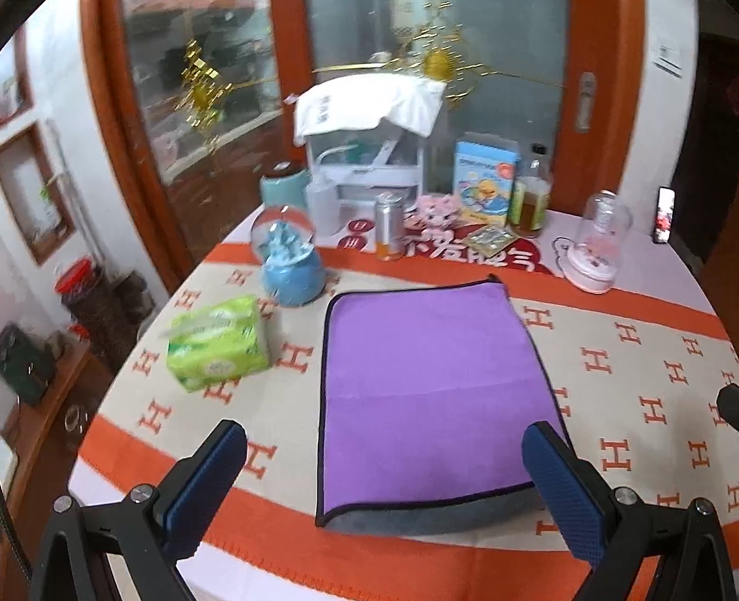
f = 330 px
Q1. Estimate the distance from the camera to point (396, 411). I need it in centimetres. Number only.
A1. 36.0

Q2. How far away from the viewer does point (450, 307) sit (centimetres)? Number only.
A2. 47.5

Q3. I need to know which is nearer the camera, point (639, 345) or point (302, 455).
A3. point (302, 455)

Q4. Find the depth of point (594, 273). I need it in centimetres. Number only.
A4. 47.1

Q5. Based on this photo, what's the distance between point (450, 307) and point (156, 345) (centimetres)? Number only.
A5. 48.0

Q6. Distance between point (464, 351) and point (594, 273) please
I need it in centimetres. Number only.
A6. 29.2

Q7. How distant is point (639, 345) from point (302, 455) (centimetres)? Number only.
A7. 52.7

Q8. Find the distance between point (464, 351) and the camera. I need it in centimetres. Number only.
A8. 41.6

